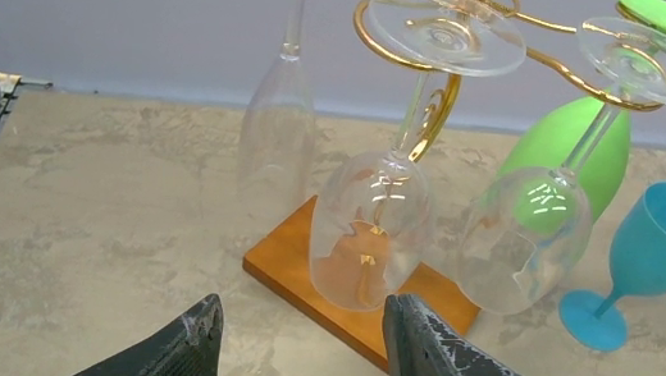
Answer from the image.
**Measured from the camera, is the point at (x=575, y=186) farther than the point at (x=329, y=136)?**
No

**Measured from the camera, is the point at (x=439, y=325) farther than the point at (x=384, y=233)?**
No

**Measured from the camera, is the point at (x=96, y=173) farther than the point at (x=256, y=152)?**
Yes

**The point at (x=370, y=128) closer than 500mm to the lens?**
No

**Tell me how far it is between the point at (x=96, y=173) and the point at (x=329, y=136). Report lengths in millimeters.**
282

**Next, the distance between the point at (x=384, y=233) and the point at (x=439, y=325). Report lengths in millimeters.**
172

